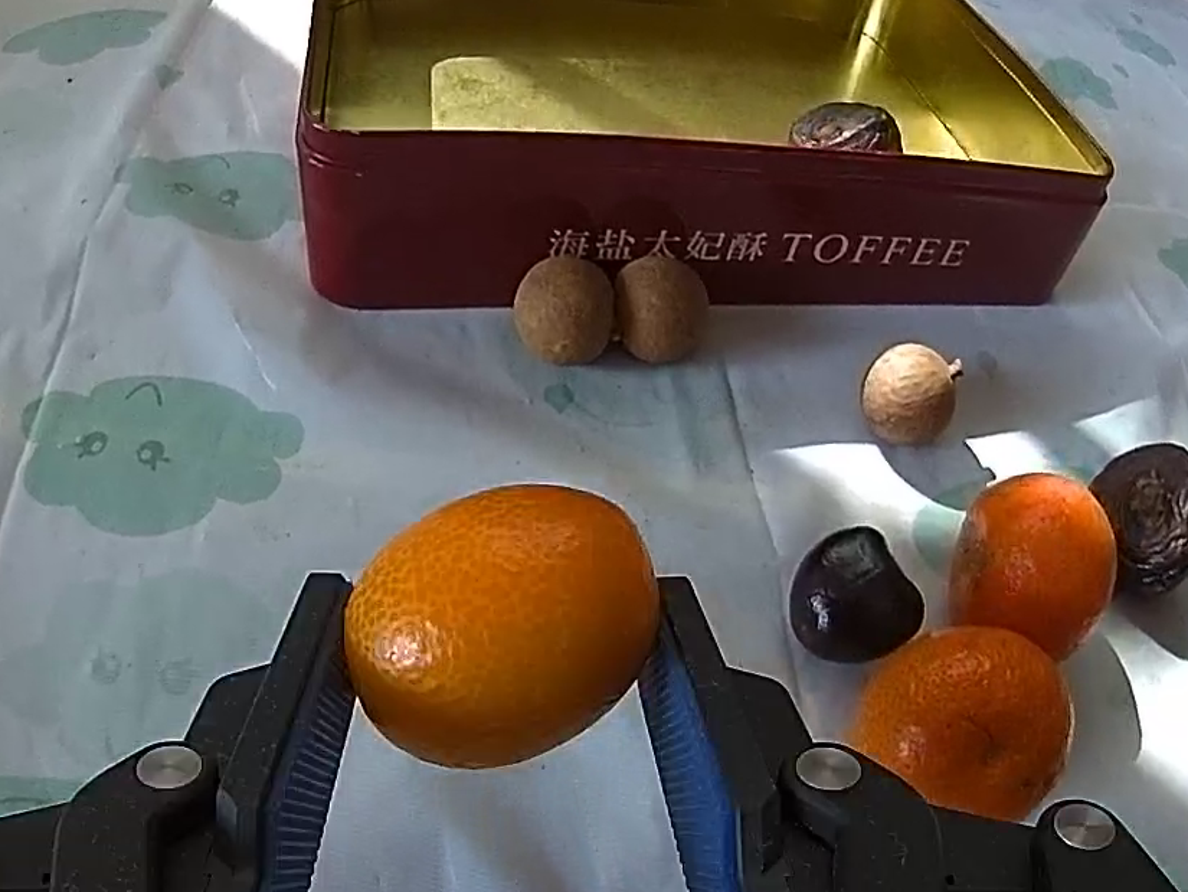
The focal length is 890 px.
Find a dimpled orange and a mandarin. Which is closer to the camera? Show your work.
Dimpled orange: pixel (501, 624), depth ≈ 9.7 cm
Mandarin: pixel (974, 715), depth ≈ 12.4 cm
Depths: 9.7 < 12.4
Closer: dimpled orange
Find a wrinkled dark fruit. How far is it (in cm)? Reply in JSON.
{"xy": [1157, 494], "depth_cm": 17.0}
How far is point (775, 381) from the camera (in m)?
0.214
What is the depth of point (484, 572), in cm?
10.1
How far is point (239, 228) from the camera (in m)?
0.237
